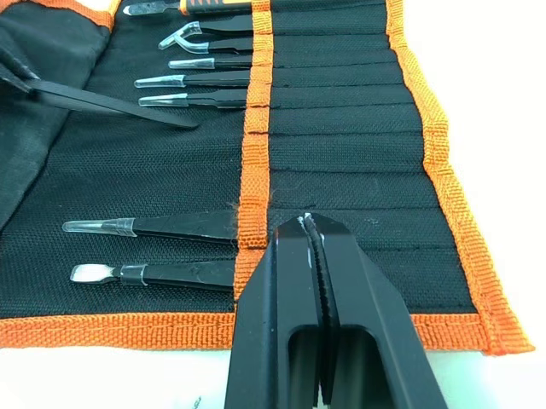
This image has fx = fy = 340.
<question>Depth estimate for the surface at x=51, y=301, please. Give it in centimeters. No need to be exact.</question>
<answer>Roughly 10 cm from the viewpoint.</answer>
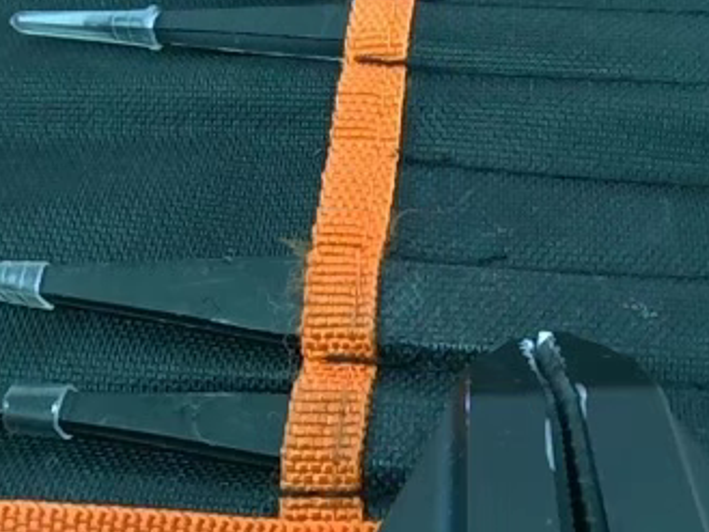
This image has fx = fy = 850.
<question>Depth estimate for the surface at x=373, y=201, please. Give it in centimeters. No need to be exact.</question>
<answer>Roughly 12 cm from the viewpoint.</answer>
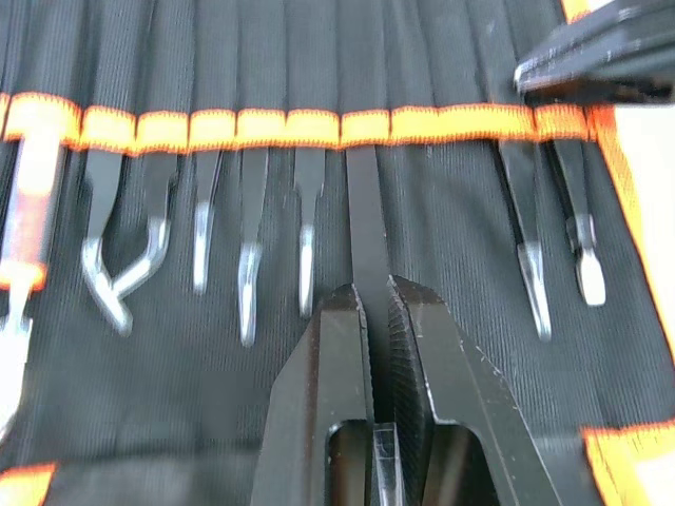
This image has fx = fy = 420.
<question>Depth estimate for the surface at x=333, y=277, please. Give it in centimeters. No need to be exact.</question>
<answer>Roughly 11 cm from the viewpoint.</answer>
